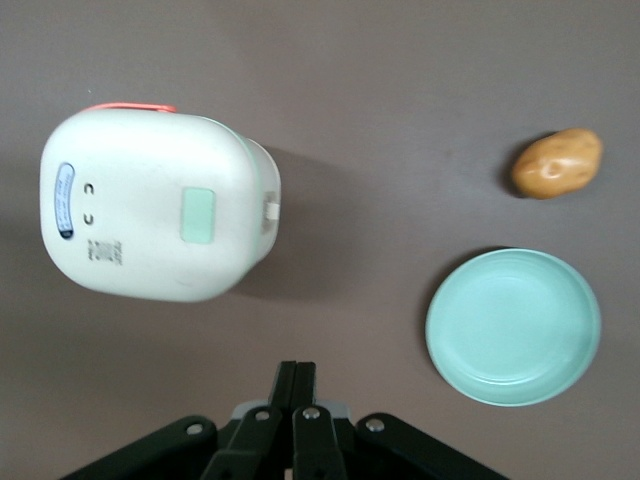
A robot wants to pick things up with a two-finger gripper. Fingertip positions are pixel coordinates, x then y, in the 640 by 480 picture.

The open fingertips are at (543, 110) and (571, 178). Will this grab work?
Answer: No

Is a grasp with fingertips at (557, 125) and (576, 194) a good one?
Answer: Yes

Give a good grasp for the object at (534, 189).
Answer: [[537, 130], [565, 202]]

